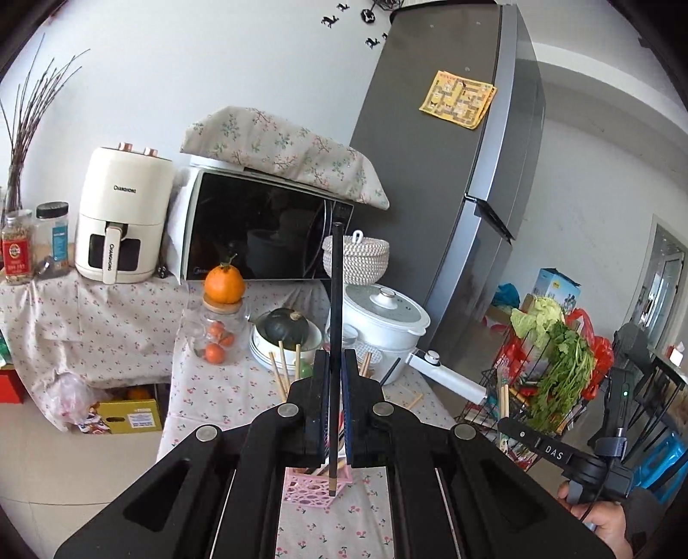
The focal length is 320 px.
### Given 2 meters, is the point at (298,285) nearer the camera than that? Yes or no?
Yes.

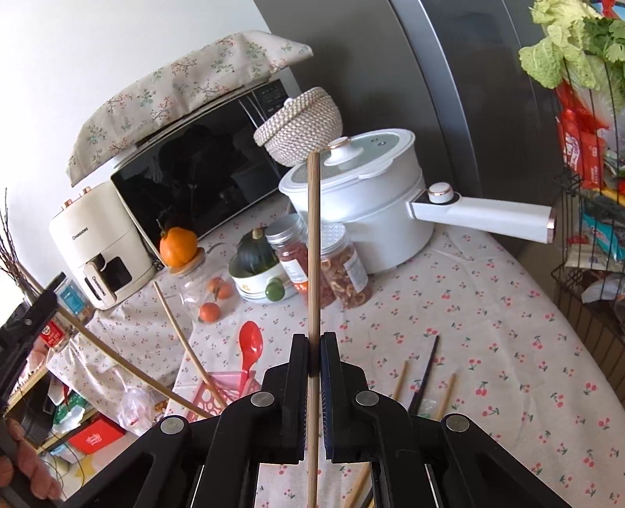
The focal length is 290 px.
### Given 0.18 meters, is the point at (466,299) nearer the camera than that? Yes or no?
No.

